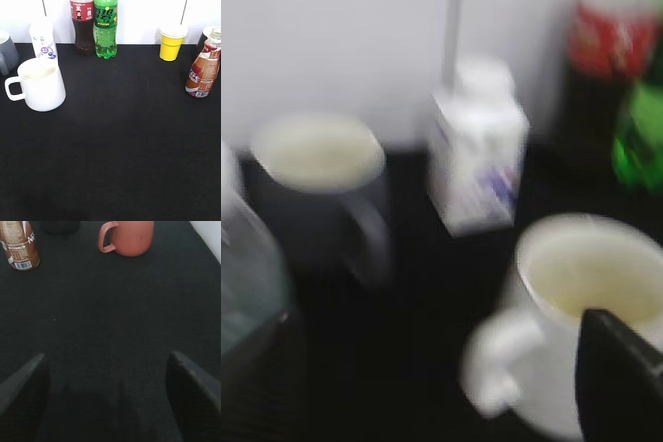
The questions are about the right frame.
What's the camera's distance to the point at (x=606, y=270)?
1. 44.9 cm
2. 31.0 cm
2.
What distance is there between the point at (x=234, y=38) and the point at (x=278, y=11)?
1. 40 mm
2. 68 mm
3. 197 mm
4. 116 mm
1.
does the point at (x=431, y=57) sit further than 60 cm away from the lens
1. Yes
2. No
2.
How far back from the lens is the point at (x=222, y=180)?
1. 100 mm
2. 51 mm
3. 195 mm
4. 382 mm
3.
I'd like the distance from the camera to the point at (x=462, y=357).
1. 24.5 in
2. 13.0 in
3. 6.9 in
2.
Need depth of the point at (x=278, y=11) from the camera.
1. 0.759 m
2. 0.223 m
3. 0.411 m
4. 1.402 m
3.
